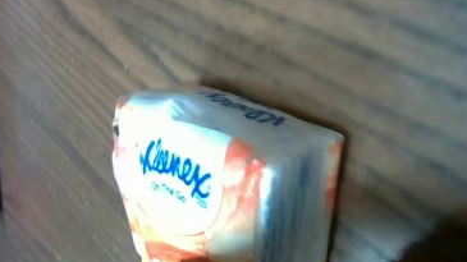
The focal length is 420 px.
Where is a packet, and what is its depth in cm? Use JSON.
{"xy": [225, 166], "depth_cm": 8.0}
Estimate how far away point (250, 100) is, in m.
0.11
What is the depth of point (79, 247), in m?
0.21
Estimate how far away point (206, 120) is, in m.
0.09
